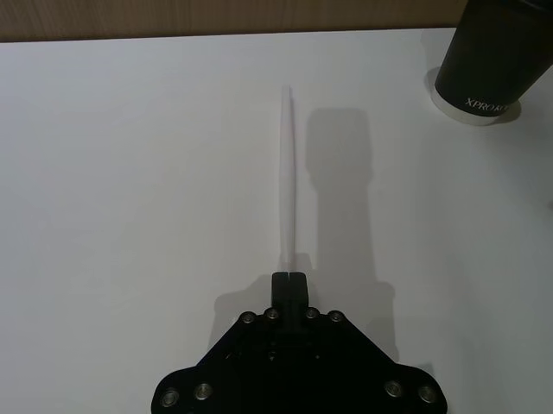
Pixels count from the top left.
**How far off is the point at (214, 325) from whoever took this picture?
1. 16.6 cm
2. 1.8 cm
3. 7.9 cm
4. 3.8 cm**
1.

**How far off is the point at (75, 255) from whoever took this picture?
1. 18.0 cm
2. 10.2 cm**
1.

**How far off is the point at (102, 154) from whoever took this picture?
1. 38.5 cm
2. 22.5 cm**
2.

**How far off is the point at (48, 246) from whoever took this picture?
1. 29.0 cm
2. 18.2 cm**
2.

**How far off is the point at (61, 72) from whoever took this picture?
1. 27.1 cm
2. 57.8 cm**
1.

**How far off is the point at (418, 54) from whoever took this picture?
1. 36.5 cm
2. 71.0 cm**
1.

